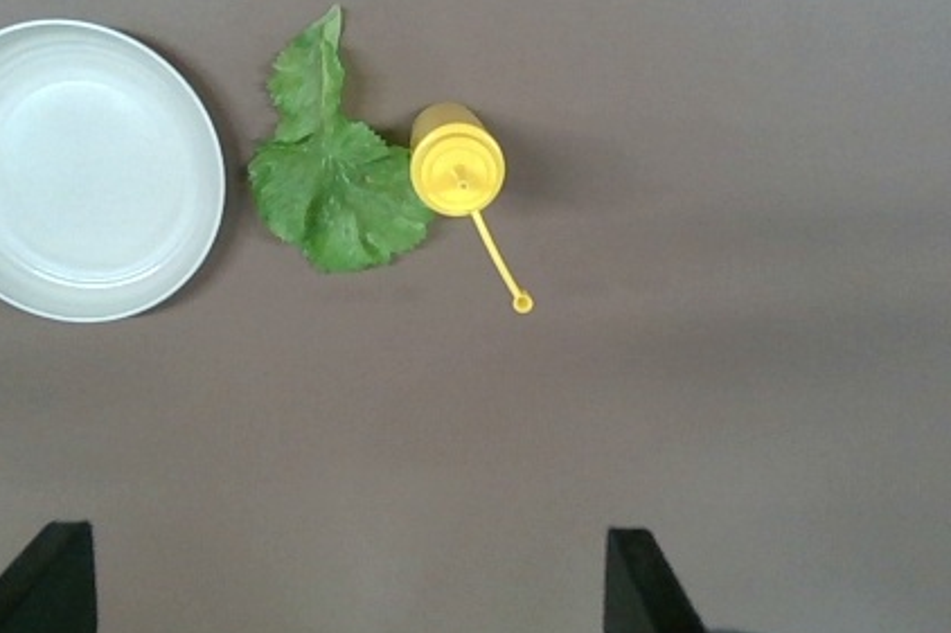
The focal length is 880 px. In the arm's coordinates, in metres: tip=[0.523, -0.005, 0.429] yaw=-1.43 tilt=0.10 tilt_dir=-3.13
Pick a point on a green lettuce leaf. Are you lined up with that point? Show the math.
Green lettuce leaf: at (332, 188)
Going straight down, the gripper lands at: (400, 191)
Error right in the picture ≈ -0.044 m
Error up in the picture ≈ 0.000 m
Picture right, in the arm's axes = (cos(yaw), sin(yaw)) = (cos(-1.43), sin(-1.43)) = (0.140, -0.990)
Picture up, in the arm's axes = (-sin(yaw), cos(yaw)) = (0.990, 0.140)
Move = error right × picture right + error up × picture up = -0.044 × (0.140, -0.990) + 0.000 × (0.990, 0.140) = (-0.006, 0.044) m
Target = tip + move = (0.523, -0.005) + (-0.006, 0.044) = (0.517, 0.039) m
Length of the move = √((-0.006)² + 0.044²) = 0.044 m
Lined up (within 0.02 m)? 0.044 ≥ 0.02, so no
